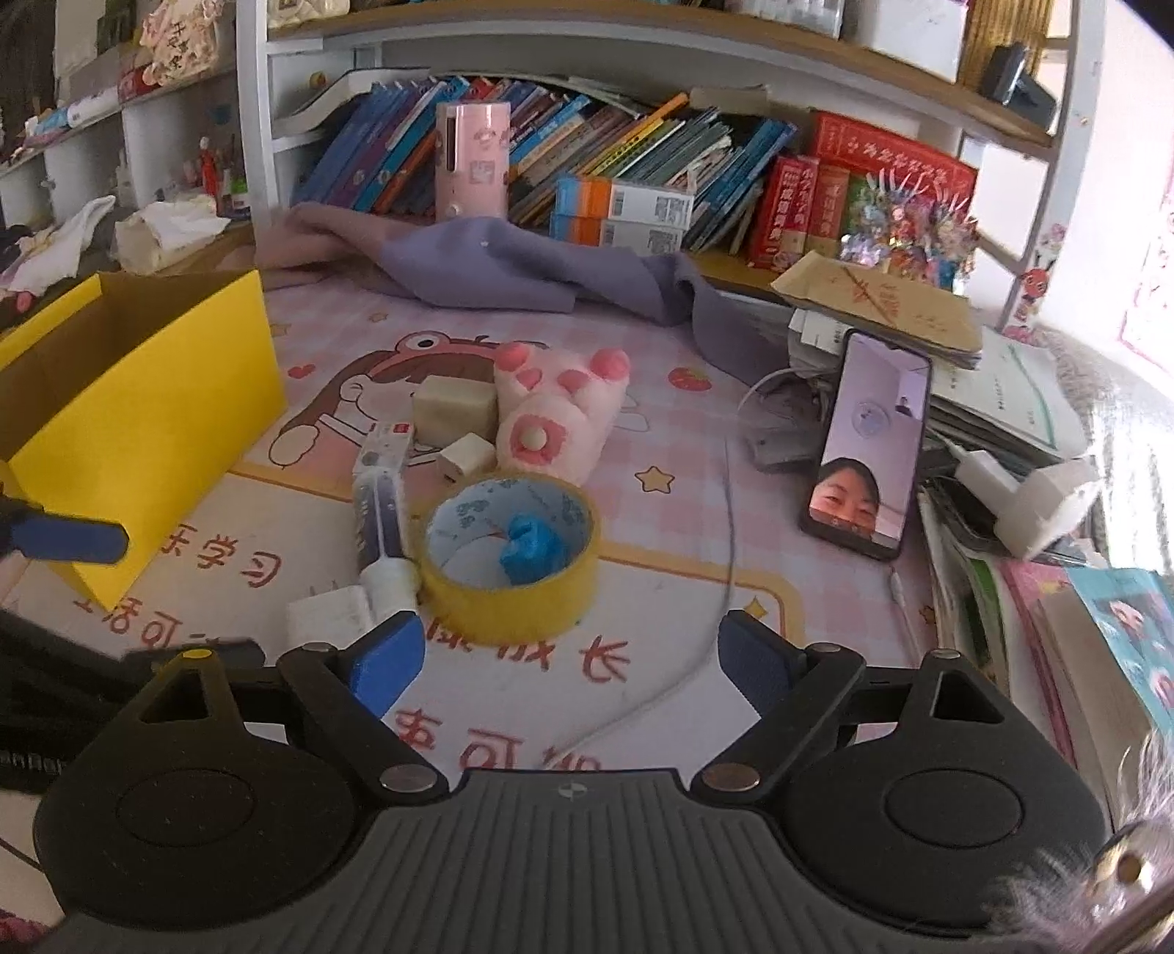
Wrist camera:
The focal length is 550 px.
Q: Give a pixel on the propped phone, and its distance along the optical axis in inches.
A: 870,448, 12.9 in
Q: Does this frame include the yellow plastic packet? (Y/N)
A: N
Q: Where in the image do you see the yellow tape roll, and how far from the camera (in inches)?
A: 511,558, 10.1 in
